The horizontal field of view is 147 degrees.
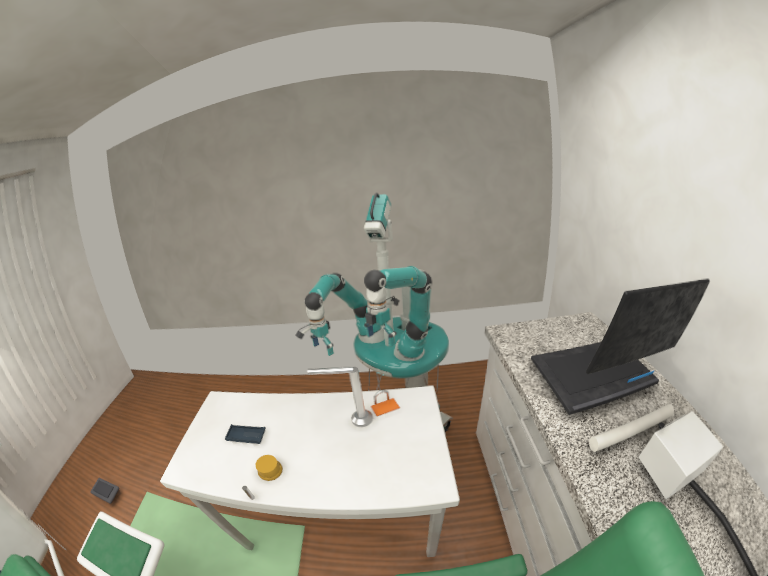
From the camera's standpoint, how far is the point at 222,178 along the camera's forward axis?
2.997 m

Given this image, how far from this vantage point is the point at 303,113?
2772 millimetres

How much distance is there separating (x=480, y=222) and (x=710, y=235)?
2647 millimetres

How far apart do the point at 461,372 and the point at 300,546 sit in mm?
1973

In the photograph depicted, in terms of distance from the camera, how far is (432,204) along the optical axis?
3211mm

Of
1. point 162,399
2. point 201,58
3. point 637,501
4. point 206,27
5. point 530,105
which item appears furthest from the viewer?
point 530,105

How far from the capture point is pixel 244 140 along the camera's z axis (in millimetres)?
2844

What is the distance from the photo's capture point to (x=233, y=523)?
1285 mm

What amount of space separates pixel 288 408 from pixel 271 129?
9.544ft

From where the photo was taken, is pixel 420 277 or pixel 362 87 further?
pixel 362 87

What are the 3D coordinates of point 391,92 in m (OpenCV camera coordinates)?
(0.080, -2.084, 2.715)

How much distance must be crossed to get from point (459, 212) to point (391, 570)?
10.841 feet

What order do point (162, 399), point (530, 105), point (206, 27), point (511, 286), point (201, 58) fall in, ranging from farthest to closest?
point (511, 286)
point (530, 105)
point (162, 399)
point (201, 58)
point (206, 27)

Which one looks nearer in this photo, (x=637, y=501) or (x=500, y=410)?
(x=637, y=501)

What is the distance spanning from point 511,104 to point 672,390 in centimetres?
319.1

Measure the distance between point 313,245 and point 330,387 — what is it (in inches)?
64.28

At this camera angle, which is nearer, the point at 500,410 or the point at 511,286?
the point at 500,410

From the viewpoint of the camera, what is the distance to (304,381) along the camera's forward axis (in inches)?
104.84

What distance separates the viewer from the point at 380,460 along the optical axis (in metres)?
0.955

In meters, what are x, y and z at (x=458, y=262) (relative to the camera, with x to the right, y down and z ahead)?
(0.890, -0.305, 3.484)

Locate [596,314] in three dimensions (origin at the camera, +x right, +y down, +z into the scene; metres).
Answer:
(1.470, 0.183, 1.699)

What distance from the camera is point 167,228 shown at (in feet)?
10.436

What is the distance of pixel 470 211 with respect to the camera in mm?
3246
